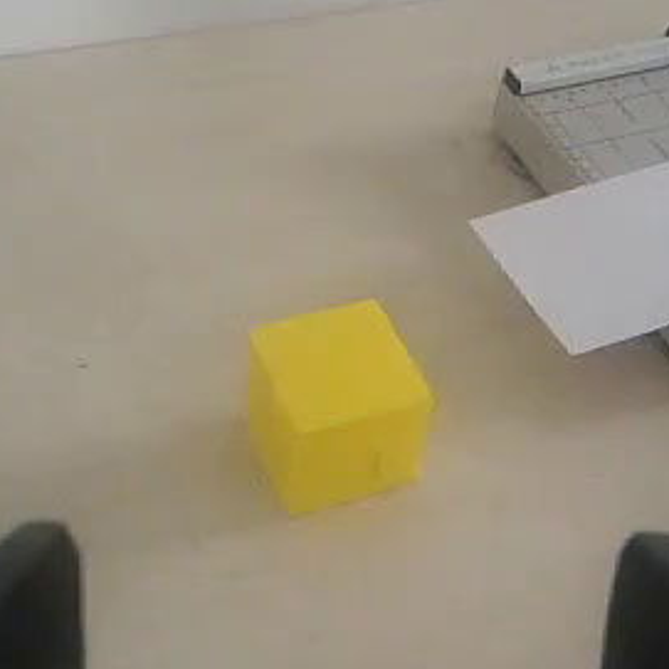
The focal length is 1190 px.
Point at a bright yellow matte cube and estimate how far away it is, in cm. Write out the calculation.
Pixel: (336, 391)
Opposite edges: (315, 314), (363, 495)
Apparent size = sqrt((363 - 315)^2 + (495 - 314)^2) = 187 px
Real size: about 8.2 cm
Depth = focal length * real size / apparent size = 1190 * 8.2 / 187 = 52.2 cm
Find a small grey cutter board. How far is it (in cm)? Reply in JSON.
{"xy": [596, 114], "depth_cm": 67.2}
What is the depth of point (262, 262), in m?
0.621
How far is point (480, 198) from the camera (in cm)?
67.2
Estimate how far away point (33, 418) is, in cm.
54.0
